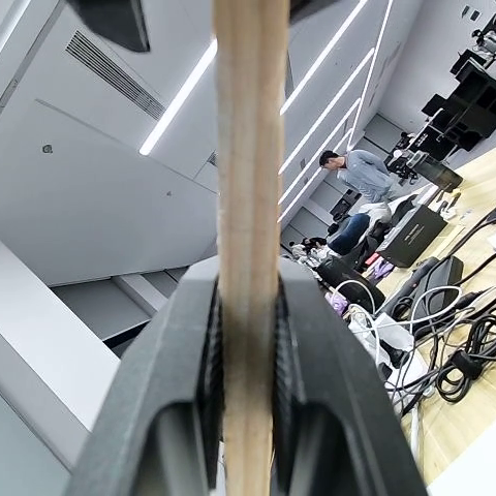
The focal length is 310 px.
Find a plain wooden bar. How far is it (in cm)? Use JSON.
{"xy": [249, 26], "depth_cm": 4.9}
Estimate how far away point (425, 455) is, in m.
0.389
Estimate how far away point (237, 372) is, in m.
0.073
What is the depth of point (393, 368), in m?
0.546
